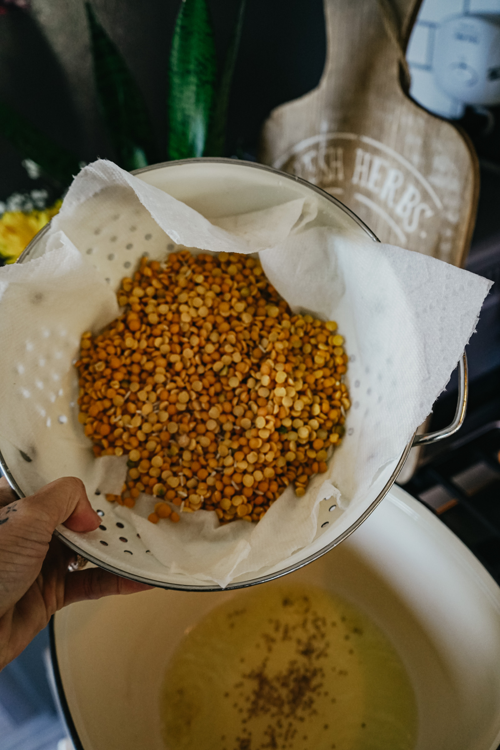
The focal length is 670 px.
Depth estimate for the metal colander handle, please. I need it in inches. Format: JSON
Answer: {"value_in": 15.0}
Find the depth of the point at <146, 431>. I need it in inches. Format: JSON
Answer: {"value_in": 17.5}
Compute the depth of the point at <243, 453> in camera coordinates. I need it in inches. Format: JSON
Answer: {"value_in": 17.3}
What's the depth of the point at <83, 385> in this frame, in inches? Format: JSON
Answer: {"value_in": 17.6}
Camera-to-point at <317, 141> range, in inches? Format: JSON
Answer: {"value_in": 21.1}
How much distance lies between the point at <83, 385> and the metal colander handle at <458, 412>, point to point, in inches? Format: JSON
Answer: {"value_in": 9.5}
